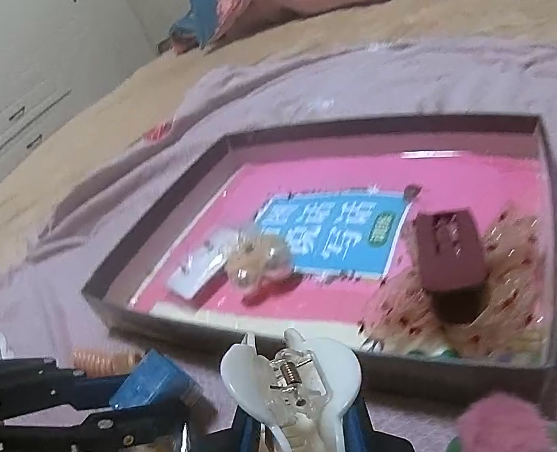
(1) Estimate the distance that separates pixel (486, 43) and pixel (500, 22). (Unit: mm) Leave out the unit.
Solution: 215
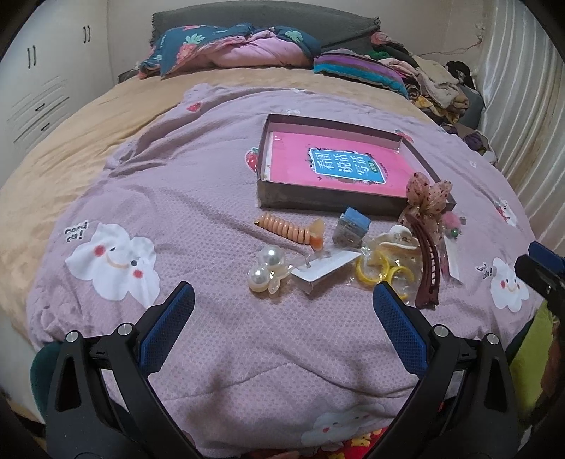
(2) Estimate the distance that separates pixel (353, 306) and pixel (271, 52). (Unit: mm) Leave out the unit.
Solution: 1362
